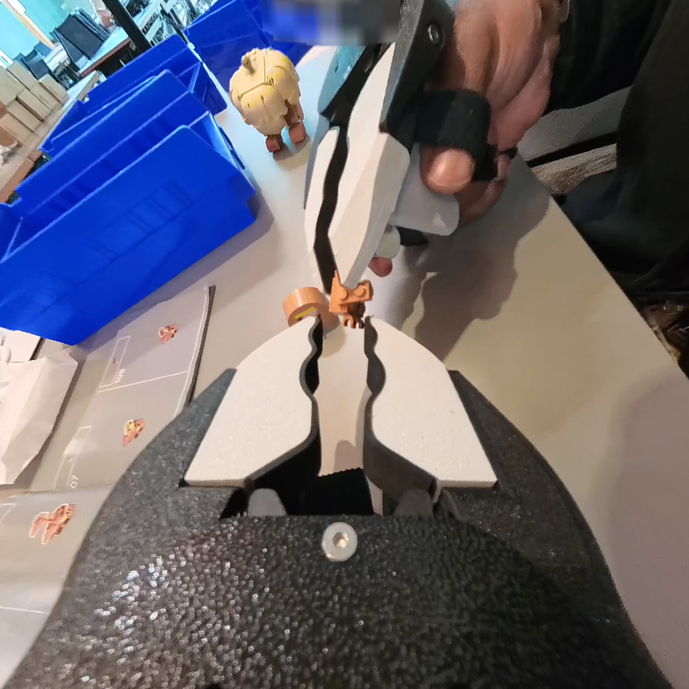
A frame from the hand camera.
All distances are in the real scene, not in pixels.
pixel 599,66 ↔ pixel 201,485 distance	32.9 cm.
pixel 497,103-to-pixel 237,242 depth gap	16.2 cm.
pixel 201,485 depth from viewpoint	6.2 cm.
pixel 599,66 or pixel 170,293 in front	Pixel 599,66.
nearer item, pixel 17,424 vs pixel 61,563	Pixel 61,563.
